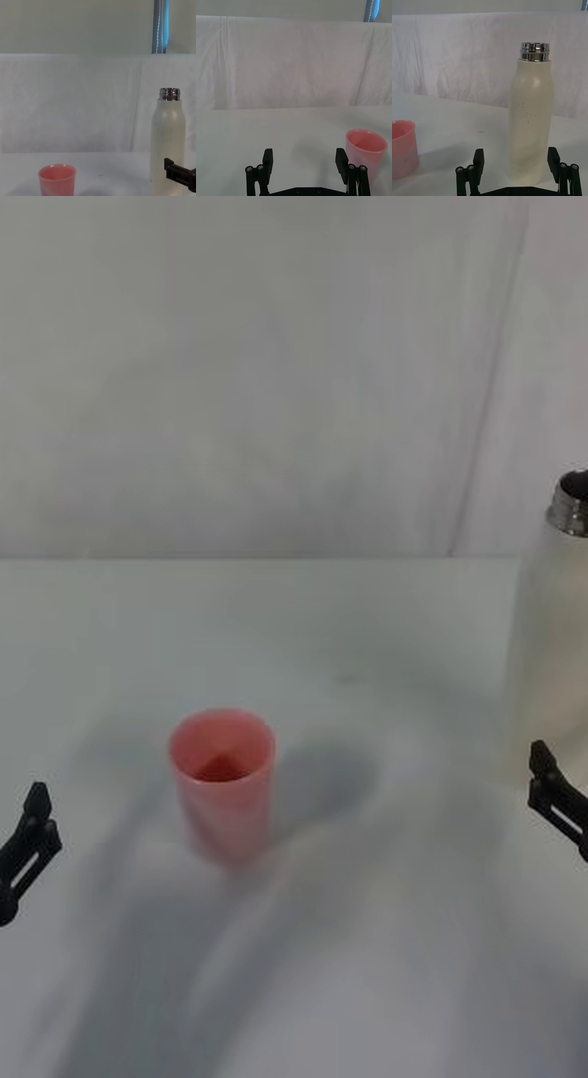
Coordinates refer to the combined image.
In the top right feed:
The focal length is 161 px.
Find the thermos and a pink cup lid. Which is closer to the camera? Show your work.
Thermos: pixel (531, 120), depth ≈ 21.7 cm
Pink cup lid: pixel (396, 148), depth ≈ 25.3 cm
Comparison: 21.7 < 25.3
Closer: thermos
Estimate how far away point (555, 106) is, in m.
0.564
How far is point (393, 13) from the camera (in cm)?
97.1
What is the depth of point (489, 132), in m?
0.417
